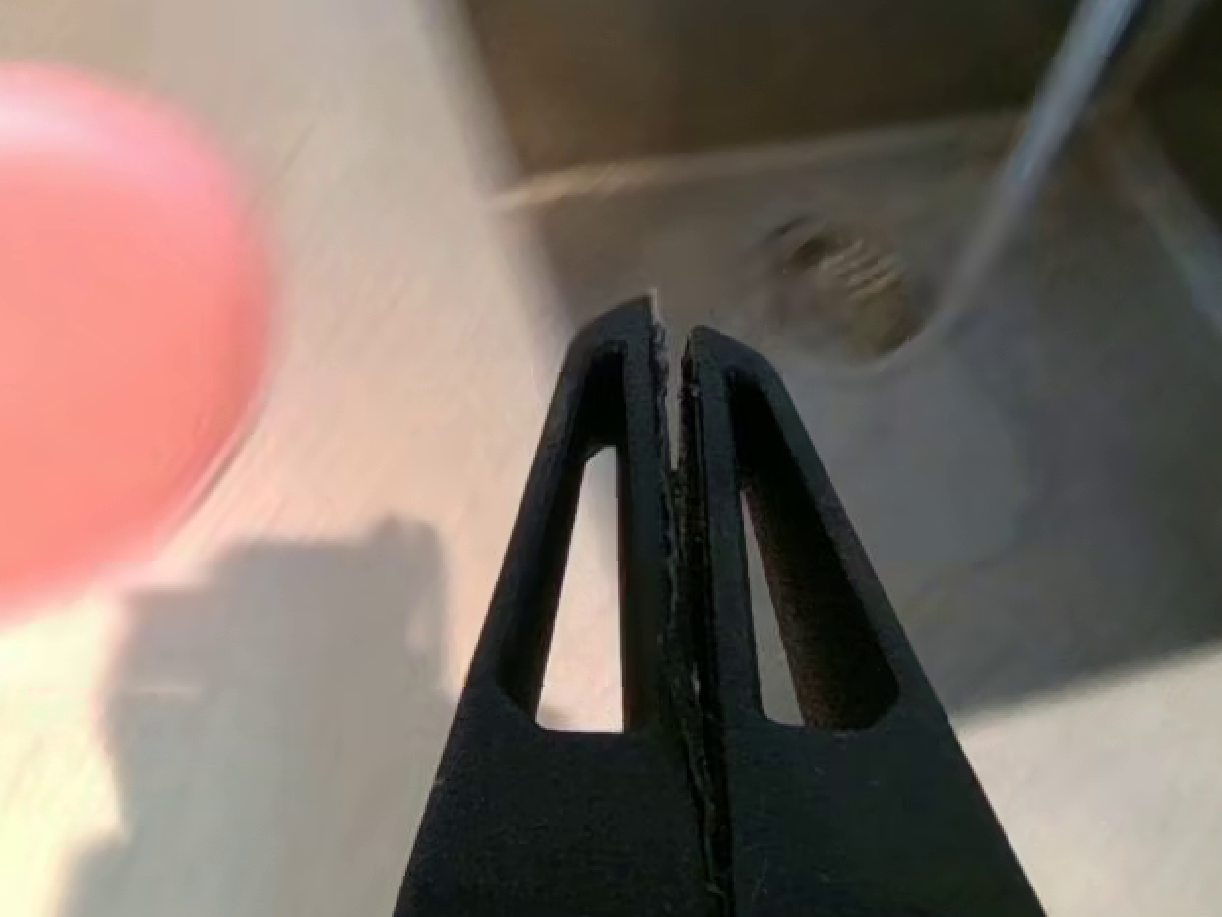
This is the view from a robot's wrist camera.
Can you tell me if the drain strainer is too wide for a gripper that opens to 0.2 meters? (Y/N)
N

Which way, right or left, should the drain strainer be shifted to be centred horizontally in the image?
left

